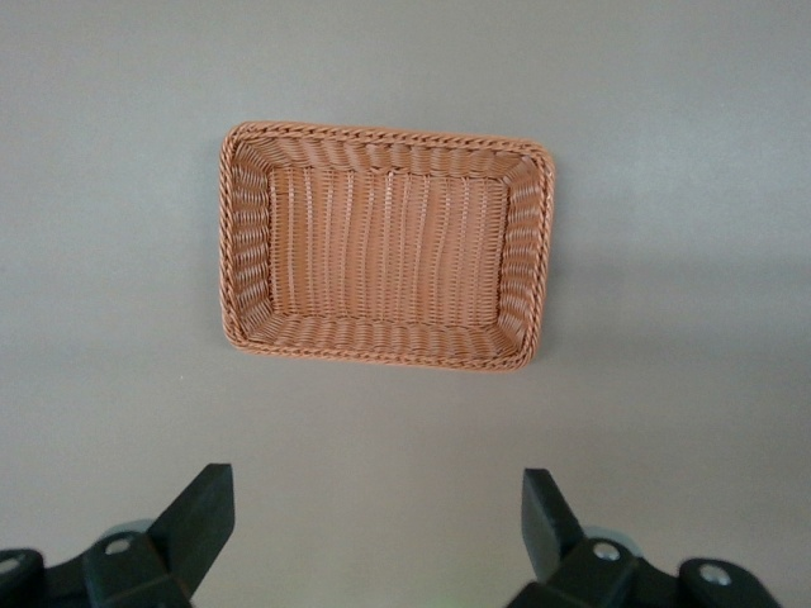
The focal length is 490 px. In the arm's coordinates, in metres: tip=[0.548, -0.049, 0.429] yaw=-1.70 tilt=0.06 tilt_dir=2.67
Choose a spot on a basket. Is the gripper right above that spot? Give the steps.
Basket: pixel (384, 246)
Spot straight below the gripper: (408, 309)
Offset right in the image ≈ -0.026 m
Offset up in the image ≈ 0.075 m
Image right, in the arm's axes = (cos(yaw), sin(yaw)) = (cos(-1.70), sin(-1.70)) = (-0.129, -0.992)
Image up, in the arm's axes = (-sin(yaw), cos(yaw)) = (0.992, -0.129)
Move = offset right × image right + offset up × image up = -0.026 × (-0.129, -0.992) + 0.075 × (0.992, -0.129) = (0.078, 0.016) m
New position = tip + move = (0.548, -0.049) + (0.078, 0.016) = (0.626, -0.033) m
Distance to move = √(0.078² + 0.016²) = 0.080 m
Lined up (within 0.02 m)? 0.080 ≥ 0.02, so no
